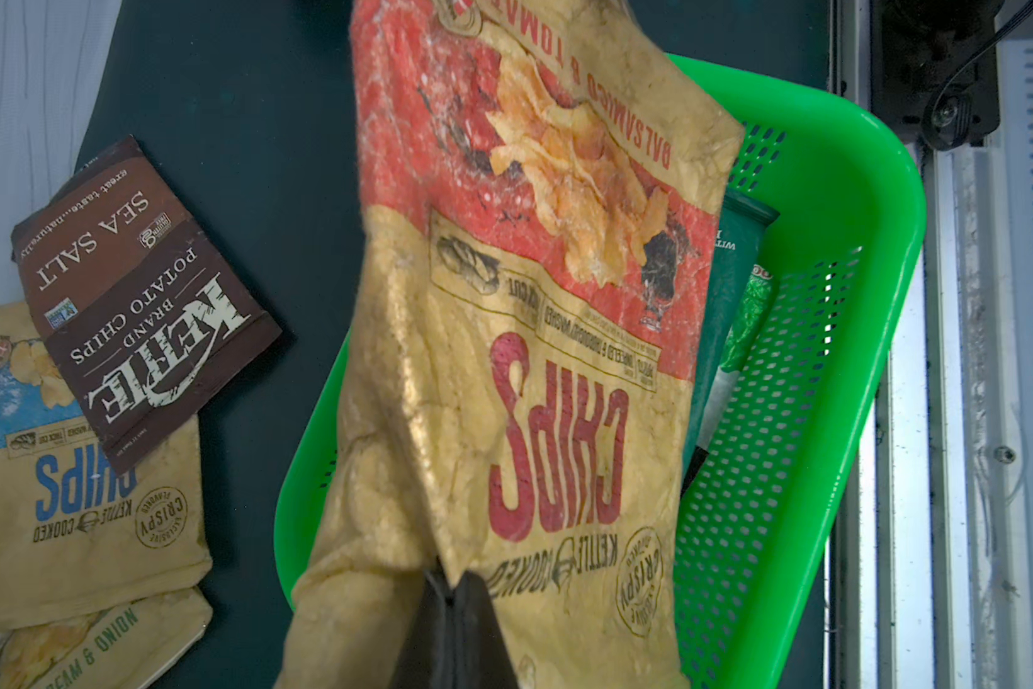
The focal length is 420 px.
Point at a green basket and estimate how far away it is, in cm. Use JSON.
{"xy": [824, 164], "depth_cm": 23.9}
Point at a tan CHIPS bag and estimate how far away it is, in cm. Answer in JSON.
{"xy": [547, 154], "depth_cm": 13.6}
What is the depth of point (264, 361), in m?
0.367
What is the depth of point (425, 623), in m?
0.078
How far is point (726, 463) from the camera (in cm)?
25.7
